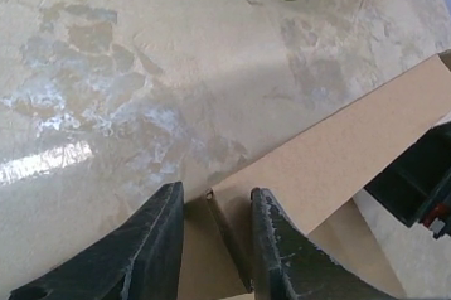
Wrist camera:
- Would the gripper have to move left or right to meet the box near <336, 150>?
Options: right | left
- right
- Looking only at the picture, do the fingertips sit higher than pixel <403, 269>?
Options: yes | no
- yes
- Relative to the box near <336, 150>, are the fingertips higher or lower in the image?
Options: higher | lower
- lower
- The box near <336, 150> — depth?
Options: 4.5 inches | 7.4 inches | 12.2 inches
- 7.4 inches
